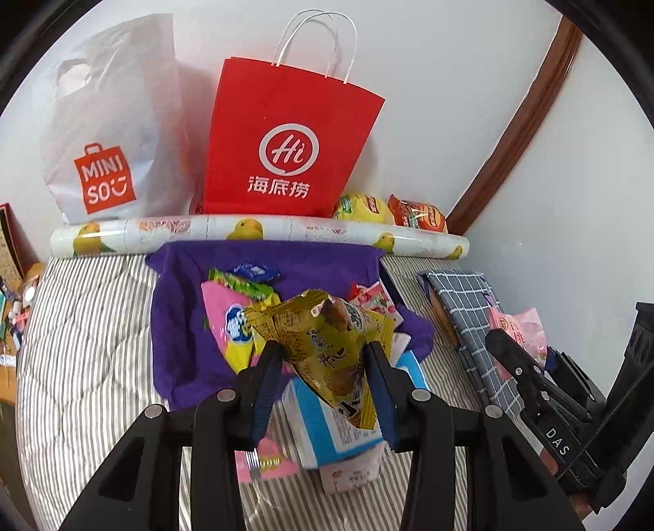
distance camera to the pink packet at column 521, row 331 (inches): 5.9
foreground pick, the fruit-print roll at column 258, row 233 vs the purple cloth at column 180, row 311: purple cloth
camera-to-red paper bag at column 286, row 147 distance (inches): 12.1
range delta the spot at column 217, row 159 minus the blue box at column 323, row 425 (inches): 3.8
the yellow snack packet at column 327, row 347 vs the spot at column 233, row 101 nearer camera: yellow snack packet at column 327, row 347
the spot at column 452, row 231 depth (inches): 28.0
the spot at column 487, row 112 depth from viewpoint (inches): 16.1
